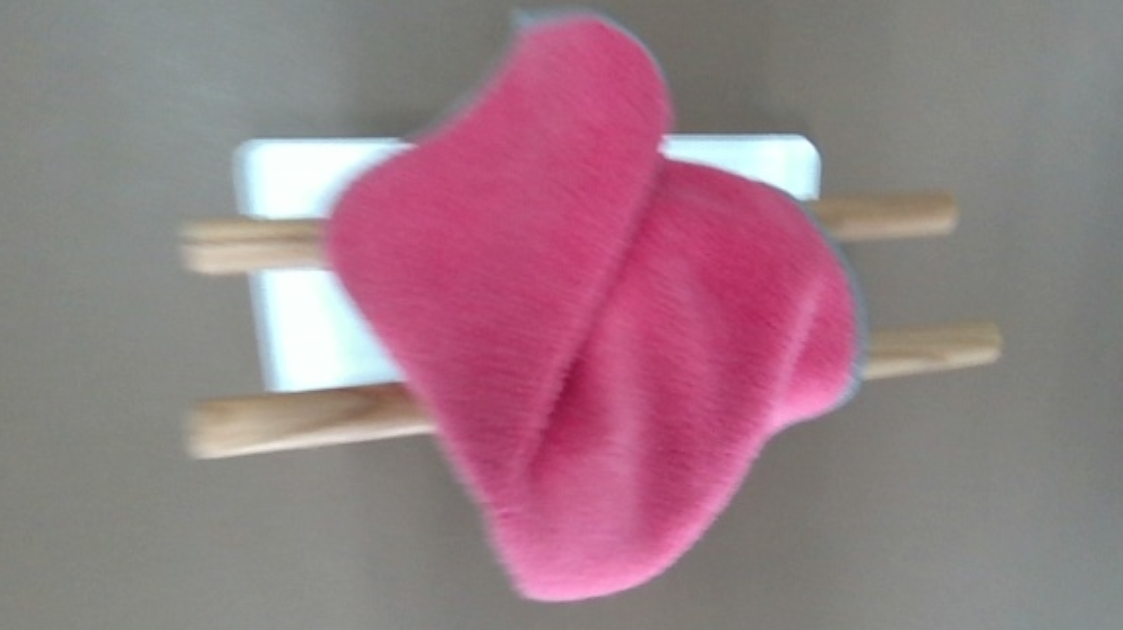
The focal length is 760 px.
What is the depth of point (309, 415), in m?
0.183
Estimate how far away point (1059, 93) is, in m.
0.369
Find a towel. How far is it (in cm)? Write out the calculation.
Location: (609, 313)
Endpoints: (420, 137), (739, 484)
Apparent size = sqrt((739 - 420)^2 + (484 - 137)^2) = 471 px
True size: about 11.2 cm
Distance from the camera = focal length * true size / apparent size = 760 * 11.2 / 471 = 18.1 cm
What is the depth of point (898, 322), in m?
0.380
